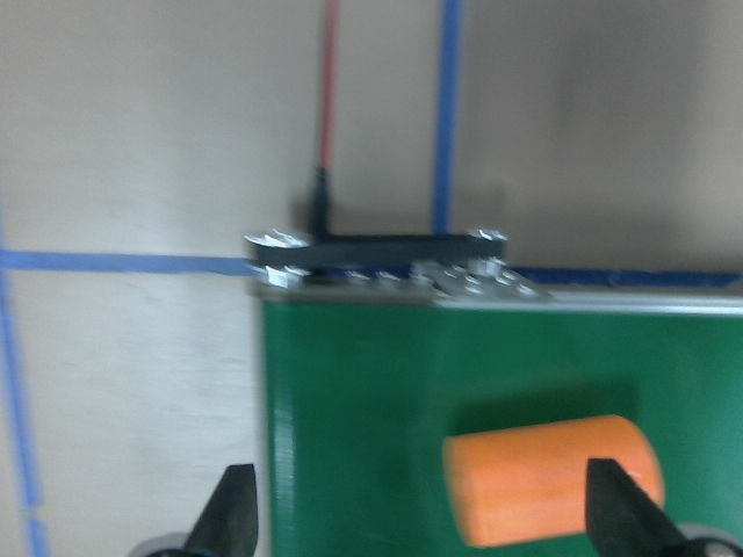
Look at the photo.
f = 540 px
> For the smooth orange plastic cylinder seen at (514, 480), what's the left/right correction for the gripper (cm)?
5 to the right
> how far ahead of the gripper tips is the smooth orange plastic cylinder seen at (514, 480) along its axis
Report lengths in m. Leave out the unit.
0.08
